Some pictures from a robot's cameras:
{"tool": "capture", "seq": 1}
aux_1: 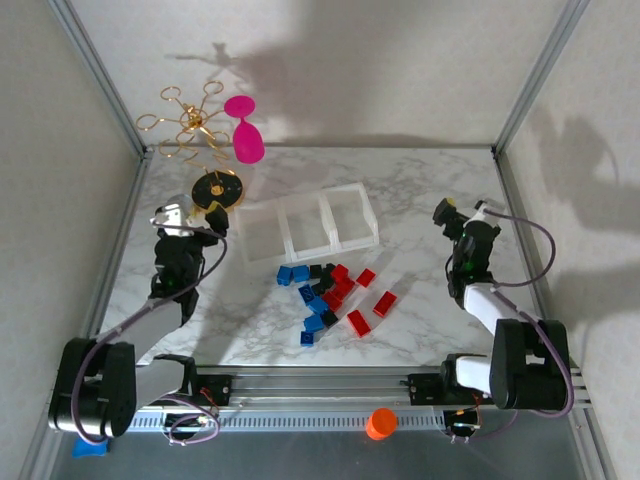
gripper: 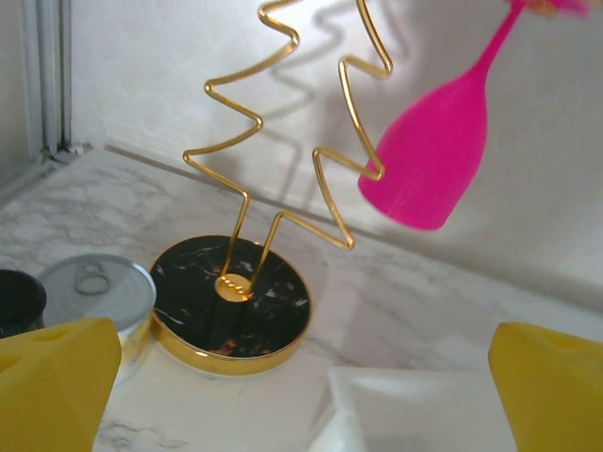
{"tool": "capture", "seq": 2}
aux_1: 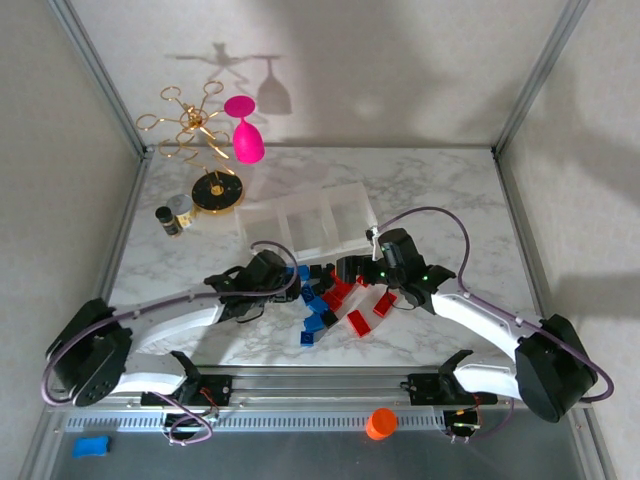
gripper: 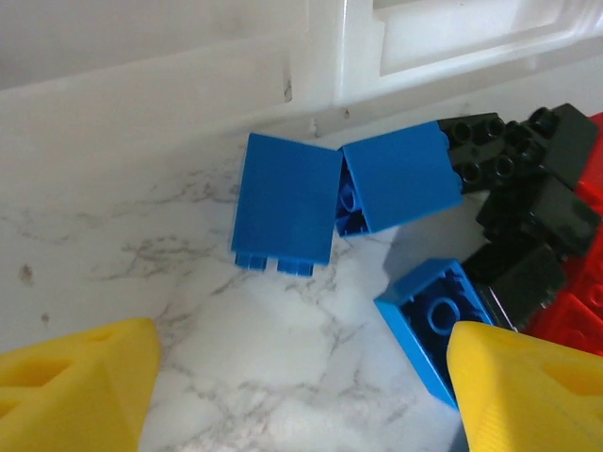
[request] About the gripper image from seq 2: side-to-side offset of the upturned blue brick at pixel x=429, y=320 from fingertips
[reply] It comes to 1.8 inches to the right.
